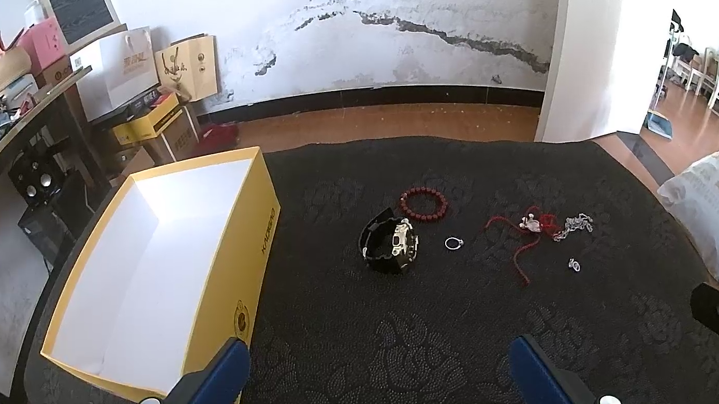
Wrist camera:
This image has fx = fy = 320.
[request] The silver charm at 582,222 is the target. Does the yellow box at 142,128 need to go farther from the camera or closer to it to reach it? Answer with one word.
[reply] Closer.
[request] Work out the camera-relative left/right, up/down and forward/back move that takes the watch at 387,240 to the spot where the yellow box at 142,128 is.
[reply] Left by 40.5 inches, up by 20.2 inches and forward by 26.1 inches.
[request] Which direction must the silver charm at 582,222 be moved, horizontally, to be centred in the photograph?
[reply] Left.
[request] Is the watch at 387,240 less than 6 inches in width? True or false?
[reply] True.
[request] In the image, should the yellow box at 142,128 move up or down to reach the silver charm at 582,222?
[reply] Down.
